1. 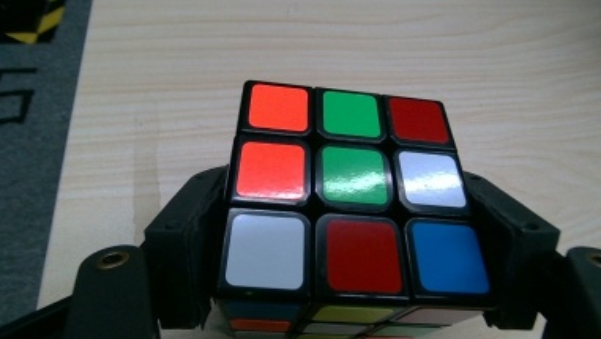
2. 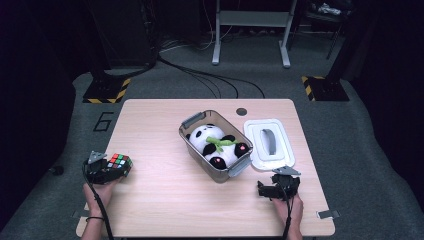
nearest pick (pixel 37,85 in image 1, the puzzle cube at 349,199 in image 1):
The puzzle cube at 349,199 in image 1
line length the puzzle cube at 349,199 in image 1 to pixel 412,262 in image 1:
19 millimeters
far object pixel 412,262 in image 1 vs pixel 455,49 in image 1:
Pixel 455,49 in image 1
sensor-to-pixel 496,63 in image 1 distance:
205 millimeters
